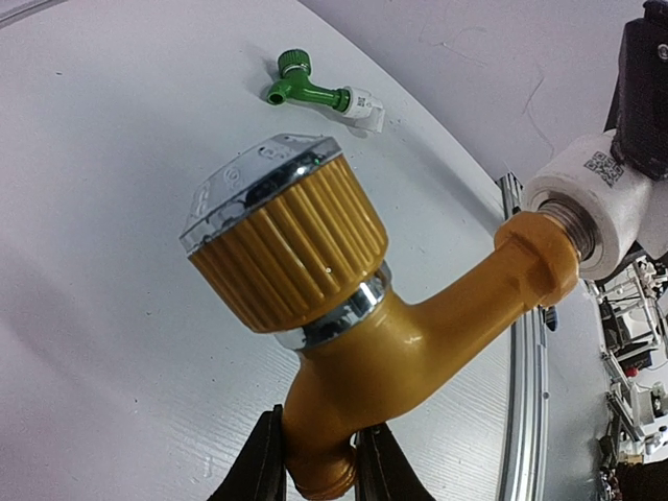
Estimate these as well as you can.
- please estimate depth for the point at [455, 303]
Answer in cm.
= 7.9
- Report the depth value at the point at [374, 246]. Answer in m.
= 0.066
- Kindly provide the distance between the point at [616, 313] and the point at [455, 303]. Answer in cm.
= 201.5
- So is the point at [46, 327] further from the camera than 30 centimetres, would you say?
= no
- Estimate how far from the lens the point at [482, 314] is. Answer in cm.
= 7.7
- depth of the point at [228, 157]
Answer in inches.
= 11.5
